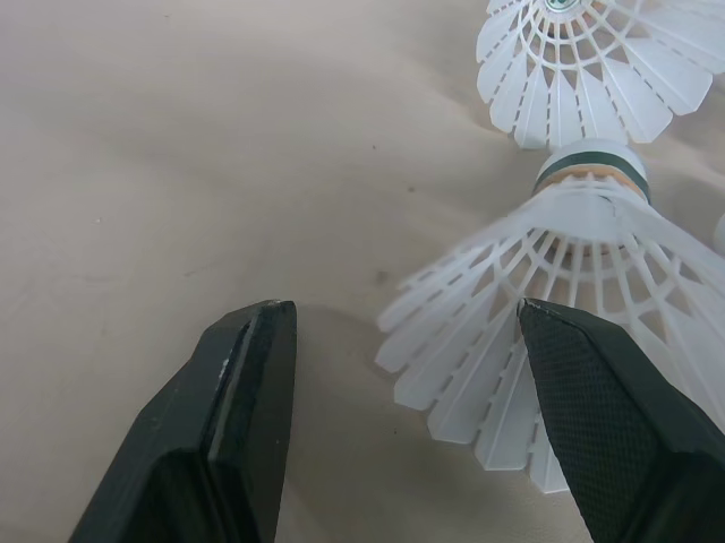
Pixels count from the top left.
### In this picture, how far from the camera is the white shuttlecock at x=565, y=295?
approximately 11.2 cm

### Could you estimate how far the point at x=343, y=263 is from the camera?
approximately 11.0 cm

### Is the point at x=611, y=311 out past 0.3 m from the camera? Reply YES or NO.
NO

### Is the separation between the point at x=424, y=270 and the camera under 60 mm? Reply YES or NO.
NO

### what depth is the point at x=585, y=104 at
approximately 13.7 cm

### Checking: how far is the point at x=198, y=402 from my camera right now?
approximately 6.2 cm

